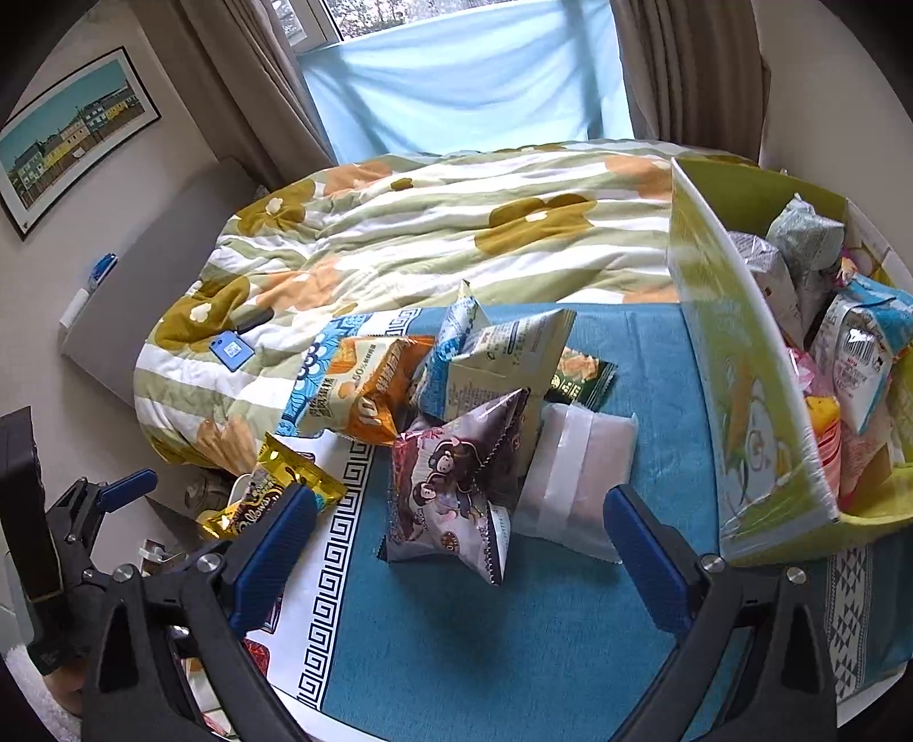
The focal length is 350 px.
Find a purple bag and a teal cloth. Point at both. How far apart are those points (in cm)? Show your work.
Purple bag: at (457, 480), depth ≈ 17.3 cm
Teal cloth: at (514, 628), depth ≈ 17.3 cm
Difference across the image ≈ 10.5 cm
Depth difference = 17.3 - 17.3 = 0.0 cm
Distance = √(difference across the image² + depth difference²) = √(10.5² + 0.0²) = 10.5 cm
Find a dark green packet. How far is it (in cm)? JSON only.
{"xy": [582, 371], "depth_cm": 25.3}
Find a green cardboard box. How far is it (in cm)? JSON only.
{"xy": [736, 366], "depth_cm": 15.1}
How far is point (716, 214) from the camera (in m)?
0.218
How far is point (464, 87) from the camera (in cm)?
92.8
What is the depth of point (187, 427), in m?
0.629
